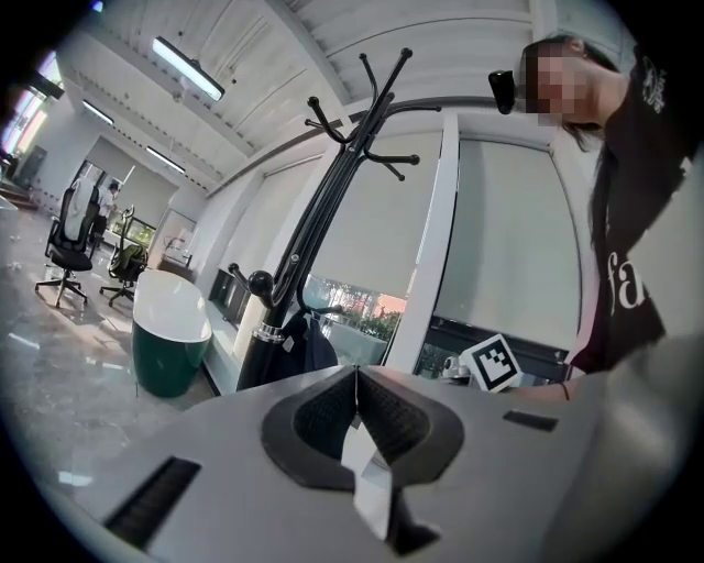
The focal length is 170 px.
Depth estimate for the cap at (309, 343), please. Answer in mm. Number only.
265
Looking at this photo, is point (216, 277) farther from the camera than point (384, 326)?
yes
What's the straight distance from the cap at (309, 343) over to point (299, 229) in mm? Number only.
193
Could you tell me how far apart point (216, 277) and point (384, 326) really are in mm? Number only.
2461
